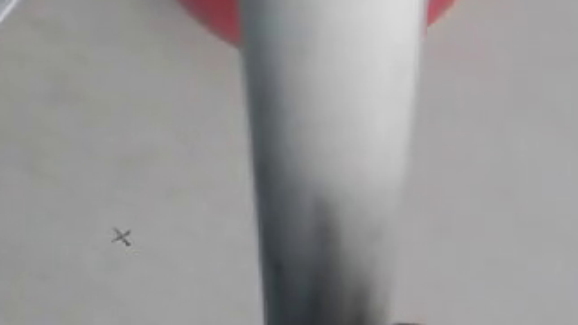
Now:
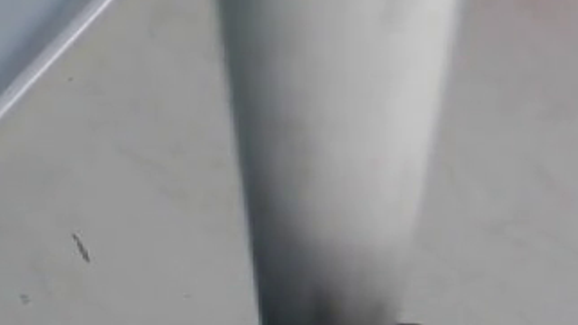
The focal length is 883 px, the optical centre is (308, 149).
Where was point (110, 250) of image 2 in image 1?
out of view
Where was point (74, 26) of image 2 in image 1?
out of view
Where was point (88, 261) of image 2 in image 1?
out of view
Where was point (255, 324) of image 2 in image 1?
out of view
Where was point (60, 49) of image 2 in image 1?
out of view
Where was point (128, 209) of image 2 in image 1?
out of view
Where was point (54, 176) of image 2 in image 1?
out of view
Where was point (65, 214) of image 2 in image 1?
out of view
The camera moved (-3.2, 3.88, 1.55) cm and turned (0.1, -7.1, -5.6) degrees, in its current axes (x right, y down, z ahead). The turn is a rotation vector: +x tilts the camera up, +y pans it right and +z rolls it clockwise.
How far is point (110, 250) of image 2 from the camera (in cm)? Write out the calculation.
Same point in image 1: out of view, so can't triangulate
Depth by eye ~ 37.3 cm
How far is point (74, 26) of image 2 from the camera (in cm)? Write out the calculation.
Same point in image 1: out of view, so can't triangulate
Depth by eye ~ 37.9 cm
